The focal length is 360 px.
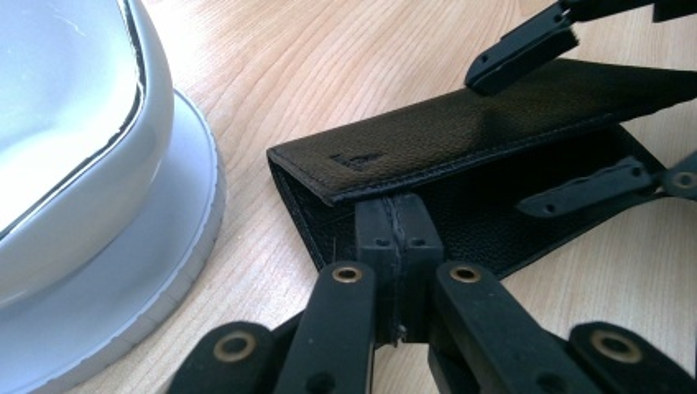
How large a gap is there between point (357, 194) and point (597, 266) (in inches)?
5.54

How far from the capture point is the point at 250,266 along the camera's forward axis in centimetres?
15.4

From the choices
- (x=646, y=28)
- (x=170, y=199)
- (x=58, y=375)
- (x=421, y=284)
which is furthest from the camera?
(x=646, y=28)

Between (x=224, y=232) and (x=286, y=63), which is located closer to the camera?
(x=224, y=232)

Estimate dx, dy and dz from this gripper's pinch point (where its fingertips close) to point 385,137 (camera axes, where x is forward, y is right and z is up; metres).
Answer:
(0.032, 0.005, 0.032)

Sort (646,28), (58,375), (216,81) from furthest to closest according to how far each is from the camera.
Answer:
(646,28), (216,81), (58,375)

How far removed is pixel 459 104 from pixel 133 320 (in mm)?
161

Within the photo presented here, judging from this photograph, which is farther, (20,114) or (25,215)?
(20,114)

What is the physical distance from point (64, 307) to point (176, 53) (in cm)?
15.8

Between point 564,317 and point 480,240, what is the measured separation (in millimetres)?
48

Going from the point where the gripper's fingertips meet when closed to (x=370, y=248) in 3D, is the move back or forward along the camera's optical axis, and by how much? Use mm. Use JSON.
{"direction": "back", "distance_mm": 37}

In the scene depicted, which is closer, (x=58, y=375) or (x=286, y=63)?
(x=58, y=375)

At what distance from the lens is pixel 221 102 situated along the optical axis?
201mm

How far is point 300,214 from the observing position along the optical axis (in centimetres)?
15.8

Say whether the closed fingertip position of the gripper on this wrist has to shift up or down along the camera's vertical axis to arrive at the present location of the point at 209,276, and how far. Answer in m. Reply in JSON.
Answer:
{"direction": "down", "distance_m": 0.026}

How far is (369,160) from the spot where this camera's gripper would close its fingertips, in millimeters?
20

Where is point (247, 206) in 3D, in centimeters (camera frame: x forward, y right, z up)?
(16.9, -4.8, -0.4)

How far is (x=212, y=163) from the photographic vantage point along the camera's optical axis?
0.534 feet

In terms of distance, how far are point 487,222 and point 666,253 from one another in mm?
95

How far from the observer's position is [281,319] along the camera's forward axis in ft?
0.471

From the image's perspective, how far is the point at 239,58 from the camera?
221 millimetres

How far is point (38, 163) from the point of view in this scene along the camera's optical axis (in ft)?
0.510

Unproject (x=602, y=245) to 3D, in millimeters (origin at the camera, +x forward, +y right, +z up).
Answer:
(173, 124, -24)

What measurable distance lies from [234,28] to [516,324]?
0.802 ft

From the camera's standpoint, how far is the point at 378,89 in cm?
21.8

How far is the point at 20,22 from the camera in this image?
0.450ft

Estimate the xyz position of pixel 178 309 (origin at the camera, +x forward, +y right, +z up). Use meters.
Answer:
(0.142, -0.068, -0.045)
